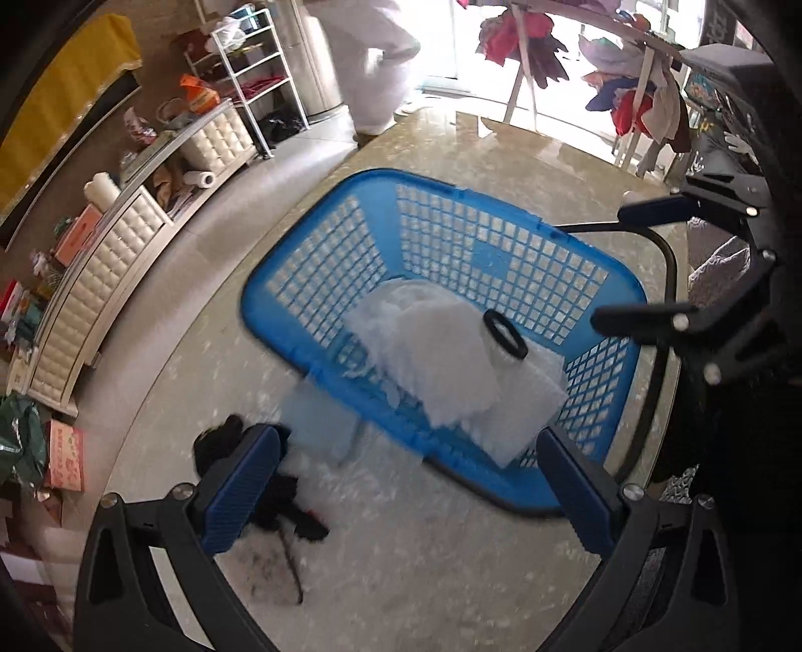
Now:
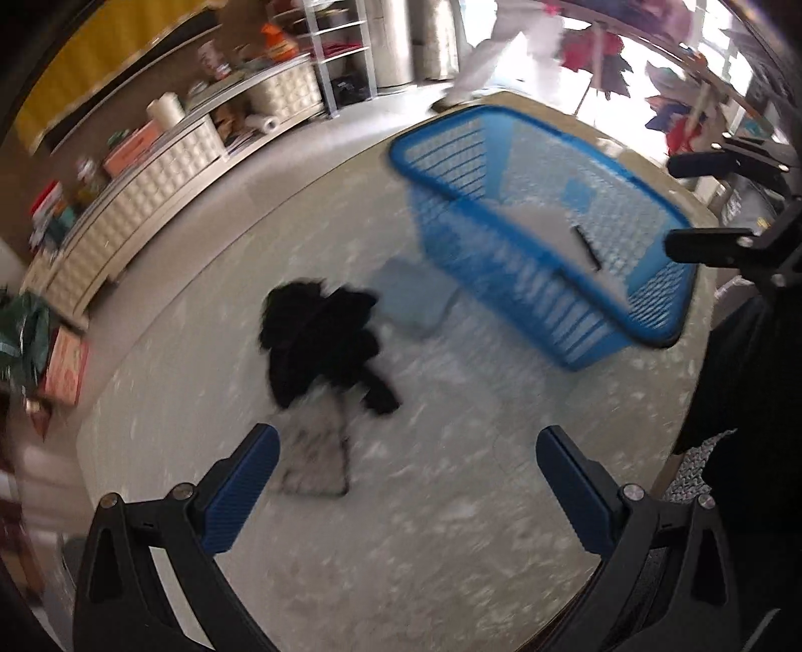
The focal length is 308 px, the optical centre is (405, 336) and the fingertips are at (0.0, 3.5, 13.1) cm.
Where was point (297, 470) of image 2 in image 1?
[260, 586]
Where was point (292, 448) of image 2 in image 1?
[252, 569]
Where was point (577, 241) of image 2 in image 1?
[490, 333]
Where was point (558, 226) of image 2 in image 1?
[462, 325]
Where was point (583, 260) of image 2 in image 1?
[499, 354]
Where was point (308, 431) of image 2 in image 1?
[259, 555]
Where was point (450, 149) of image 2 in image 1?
[328, 245]
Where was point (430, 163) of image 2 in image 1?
[306, 275]
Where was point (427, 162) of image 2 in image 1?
[301, 278]
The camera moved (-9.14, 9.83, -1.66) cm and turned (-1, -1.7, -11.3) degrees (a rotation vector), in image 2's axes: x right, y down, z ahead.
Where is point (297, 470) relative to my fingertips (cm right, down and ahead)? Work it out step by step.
In image 1: (260, 586)
Lens distortion: too large to triangulate
Depth by eye ≈ 23.6 cm
Right of the camera ≈ -9.3 cm
Down from the camera ≈ 11.5 cm
From the fingertips = (right, down, depth) − fingertips = (-9.3, 11.5, 23.6) − (0.0, 3.5, 13.1) = (-9.3, 8.0, 10.5) cm
If I closed now, would that point be between the fingertips? no
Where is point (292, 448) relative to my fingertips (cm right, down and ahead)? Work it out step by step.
In image 1: (252, 569)
Lens distortion: too large to triangulate
Depth by eye ≈ 24.6 cm
Right of the camera ≈ -9.9 cm
Down from the camera ≈ 9.9 cm
From the fingertips = (right, down, depth) − fingertips = (-9.9, 9.9, 24.6) − (0.0, 3.5, 13.1) = (-9.9, 6.4, 11.5) cm
If I closed now, would that point be between the fingertips? no
